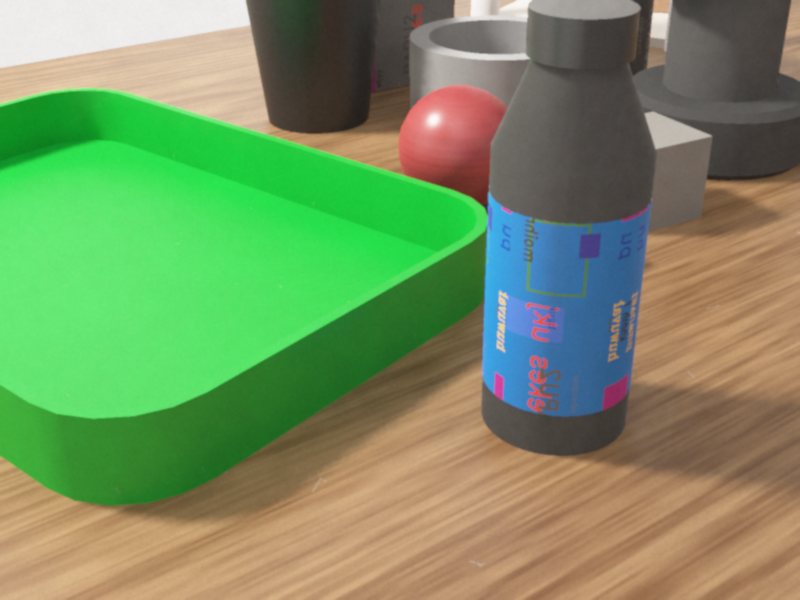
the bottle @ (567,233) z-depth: 28.7cm
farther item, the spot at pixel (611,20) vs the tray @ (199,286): the tray @ (199,286)
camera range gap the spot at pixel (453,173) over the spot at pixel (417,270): 9.1cm
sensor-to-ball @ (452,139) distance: 45.5cm
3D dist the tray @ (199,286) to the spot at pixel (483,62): 21.1cm
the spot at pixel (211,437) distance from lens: 30.8cm
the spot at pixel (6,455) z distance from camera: 32.2cm
